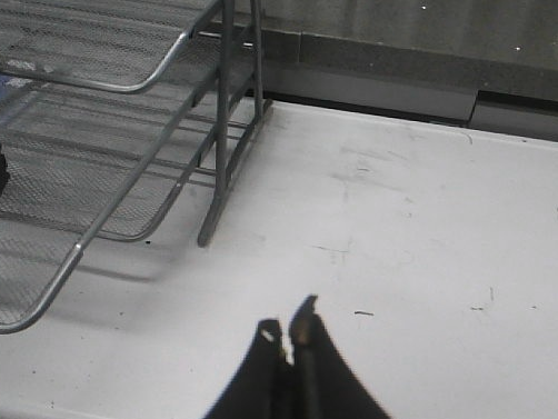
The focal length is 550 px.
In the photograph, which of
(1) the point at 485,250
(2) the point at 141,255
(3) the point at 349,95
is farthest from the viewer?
(3) the point at 349,95

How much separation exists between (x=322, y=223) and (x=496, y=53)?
0.32 metres

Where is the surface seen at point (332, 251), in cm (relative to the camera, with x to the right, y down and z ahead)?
(4.9, 3.9, 50.1)

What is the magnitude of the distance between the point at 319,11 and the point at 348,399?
0.71 metres

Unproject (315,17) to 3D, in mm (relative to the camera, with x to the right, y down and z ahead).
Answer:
(46, -247, 704)

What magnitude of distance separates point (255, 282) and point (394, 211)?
0.18 metres

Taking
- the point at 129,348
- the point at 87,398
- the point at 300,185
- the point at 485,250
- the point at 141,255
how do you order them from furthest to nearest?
the point at 300,185
the point at 485,250
the point at 141,255
the point at 129,348
the point at 87,398

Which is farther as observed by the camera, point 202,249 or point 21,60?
point 202,249

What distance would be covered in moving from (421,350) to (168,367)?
0.621 feet

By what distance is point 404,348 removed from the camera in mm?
419

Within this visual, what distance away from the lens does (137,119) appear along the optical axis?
63.8 cm

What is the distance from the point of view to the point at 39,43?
0.43 meters

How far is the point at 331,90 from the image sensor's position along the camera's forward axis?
706 millimetres

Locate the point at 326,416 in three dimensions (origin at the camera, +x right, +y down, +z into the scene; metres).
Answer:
(0.007, 0.029, 0.076)

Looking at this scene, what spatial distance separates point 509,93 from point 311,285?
37.5 cm

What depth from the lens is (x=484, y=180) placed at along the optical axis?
61.2 cm

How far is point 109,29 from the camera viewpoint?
1.517 feet

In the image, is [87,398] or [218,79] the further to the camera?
[218,79]

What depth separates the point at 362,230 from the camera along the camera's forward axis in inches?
20.82

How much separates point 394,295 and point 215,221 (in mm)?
175

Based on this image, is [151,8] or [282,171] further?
[282,171]

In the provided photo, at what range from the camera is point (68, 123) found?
2.025 ft

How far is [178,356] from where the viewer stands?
0.40 metres
